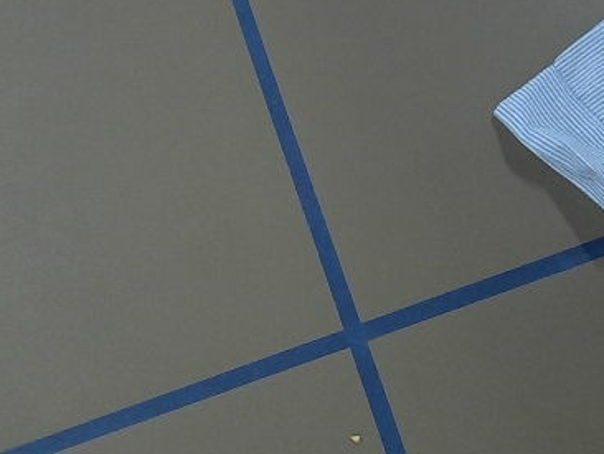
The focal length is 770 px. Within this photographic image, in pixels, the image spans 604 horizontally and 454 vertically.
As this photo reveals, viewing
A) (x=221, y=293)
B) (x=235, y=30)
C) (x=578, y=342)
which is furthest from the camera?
(x=235, y=30)

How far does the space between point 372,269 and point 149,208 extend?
0.455 ft

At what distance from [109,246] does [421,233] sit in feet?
0.604

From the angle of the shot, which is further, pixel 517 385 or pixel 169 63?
pixel 169 63

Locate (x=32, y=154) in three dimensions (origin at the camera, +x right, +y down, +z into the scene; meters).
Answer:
(-0.169, -0.046, 0.483)

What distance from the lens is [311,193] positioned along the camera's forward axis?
1.465ft

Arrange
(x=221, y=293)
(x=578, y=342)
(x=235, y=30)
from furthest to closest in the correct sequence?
(x=235, y=30)
(x=221, y=293)
(x=578, y=342)

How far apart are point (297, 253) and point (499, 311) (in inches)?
4.54

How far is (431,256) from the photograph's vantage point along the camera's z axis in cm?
42.7

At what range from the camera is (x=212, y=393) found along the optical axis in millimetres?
431

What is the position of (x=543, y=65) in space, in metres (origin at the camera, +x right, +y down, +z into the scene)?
(0.141, -0.094, 0.440)

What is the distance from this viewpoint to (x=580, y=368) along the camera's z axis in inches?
15.77

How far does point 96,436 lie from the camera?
1.433ft

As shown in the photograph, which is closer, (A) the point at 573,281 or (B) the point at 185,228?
(A) the point at 573,281

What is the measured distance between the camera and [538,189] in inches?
16.72

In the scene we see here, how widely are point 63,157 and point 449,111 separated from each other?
23.8cm

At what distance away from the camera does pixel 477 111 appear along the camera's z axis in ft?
1.444

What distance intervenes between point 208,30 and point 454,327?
23.7cm

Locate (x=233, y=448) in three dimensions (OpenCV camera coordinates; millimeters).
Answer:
(-37, 119, 423)

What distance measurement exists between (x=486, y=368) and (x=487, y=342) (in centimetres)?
1.4

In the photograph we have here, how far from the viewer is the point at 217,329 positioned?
1.438 ft

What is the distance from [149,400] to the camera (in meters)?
0.436

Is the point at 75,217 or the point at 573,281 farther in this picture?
the point at 75,217
